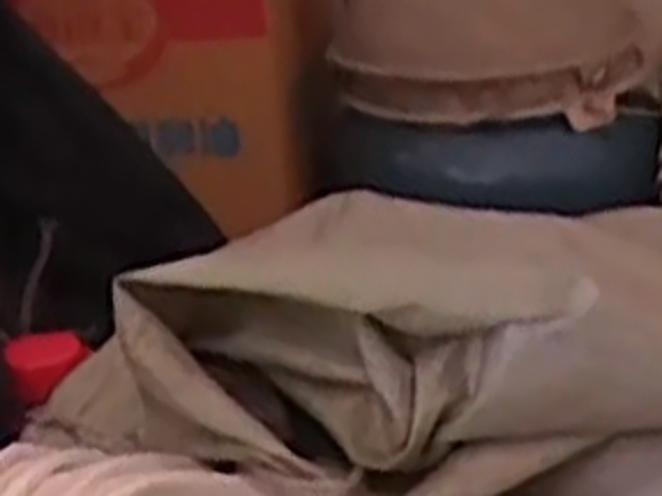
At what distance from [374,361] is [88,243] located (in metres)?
0.581

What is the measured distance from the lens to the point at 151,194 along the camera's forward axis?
118.2cm

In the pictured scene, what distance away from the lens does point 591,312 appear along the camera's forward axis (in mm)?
688

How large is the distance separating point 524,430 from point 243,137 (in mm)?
503

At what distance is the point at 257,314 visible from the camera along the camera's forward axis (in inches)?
28.08

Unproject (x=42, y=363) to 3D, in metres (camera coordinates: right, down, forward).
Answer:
(-0.207, 0.083, 1.009)

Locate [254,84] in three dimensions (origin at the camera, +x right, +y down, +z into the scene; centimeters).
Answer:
(-6.1, -13.1, 113.1)

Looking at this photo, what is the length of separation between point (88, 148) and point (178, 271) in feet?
1.635

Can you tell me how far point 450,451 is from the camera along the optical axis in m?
0.715

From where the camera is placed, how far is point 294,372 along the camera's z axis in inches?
28.80

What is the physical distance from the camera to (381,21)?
48.85 inches

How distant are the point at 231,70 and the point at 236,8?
55mm

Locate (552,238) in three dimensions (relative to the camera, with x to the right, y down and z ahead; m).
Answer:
(0.114, -0.005, 0.743)

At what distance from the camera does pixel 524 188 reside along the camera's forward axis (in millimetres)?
1222

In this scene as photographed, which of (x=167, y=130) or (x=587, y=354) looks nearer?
(x=587, y=354)

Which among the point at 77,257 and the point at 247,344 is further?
the point at 77,257

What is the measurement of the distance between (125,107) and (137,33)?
0.062 m

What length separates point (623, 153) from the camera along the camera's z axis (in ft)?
3.823

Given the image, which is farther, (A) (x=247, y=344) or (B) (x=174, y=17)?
(B) (x=174, y=17)

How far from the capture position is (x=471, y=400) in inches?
27.63

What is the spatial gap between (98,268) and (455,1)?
1.235 ft
